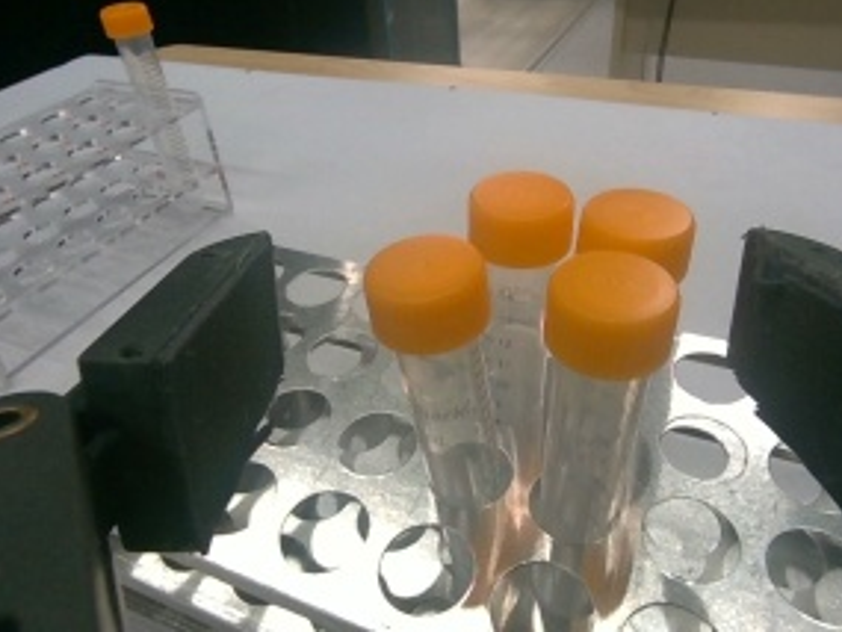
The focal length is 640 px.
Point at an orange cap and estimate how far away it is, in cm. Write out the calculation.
Pixel: (521, 217)
Opposite edges: (471, 220), (574, 220)
Span in pixels = 574 − 471 = 103 px
True span ≈ 2.0 cm
Distance from the camera = focal length × true span / span in pixels = 640 × 2.0 / 103 = 12.4 cm
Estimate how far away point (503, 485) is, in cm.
13.6
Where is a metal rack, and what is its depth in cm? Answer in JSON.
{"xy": [426, 544], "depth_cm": 13.0}
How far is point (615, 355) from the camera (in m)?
0.097
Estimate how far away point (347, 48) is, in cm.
160.8
